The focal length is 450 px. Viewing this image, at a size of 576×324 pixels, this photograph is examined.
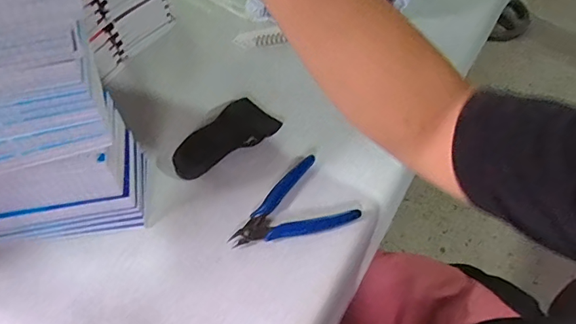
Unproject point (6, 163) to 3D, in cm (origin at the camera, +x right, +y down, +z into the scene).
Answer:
(-19.6, 0.1, 32.2)

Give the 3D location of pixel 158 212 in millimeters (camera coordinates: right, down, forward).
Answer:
(-122, 48, 430)

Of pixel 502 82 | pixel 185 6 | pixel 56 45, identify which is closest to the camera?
pixel 56 45

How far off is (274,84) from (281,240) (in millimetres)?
200

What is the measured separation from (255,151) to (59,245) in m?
0.198

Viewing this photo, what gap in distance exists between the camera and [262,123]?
0.495 meters

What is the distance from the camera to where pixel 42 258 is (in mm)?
399

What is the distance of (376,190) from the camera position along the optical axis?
447 millimetres

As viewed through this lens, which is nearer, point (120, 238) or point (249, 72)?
point (120, 238)

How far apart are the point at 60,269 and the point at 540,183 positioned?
14.84 inches

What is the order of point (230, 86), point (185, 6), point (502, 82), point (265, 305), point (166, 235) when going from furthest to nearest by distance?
point (502, 82) → point (185, 6) → point (230, 86) → point (166, 235) → point (265, 305)

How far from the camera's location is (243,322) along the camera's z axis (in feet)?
1.206

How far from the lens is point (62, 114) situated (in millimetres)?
314

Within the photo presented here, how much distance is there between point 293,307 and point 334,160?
0.516 feet

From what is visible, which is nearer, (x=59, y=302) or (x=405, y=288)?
(x=59, y=302)

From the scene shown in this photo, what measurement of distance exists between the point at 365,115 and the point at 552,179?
0.379ft

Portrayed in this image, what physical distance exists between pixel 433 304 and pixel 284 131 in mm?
257

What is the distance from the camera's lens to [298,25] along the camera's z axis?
0.275m

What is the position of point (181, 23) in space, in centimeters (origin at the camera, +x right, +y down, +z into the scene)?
(-13.4, -17.5, 58.3)

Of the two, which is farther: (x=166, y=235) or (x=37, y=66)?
(x=166, y=235)

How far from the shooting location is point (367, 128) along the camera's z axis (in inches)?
12.15

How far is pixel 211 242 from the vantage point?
412 millimetres

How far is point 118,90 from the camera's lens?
519 mm
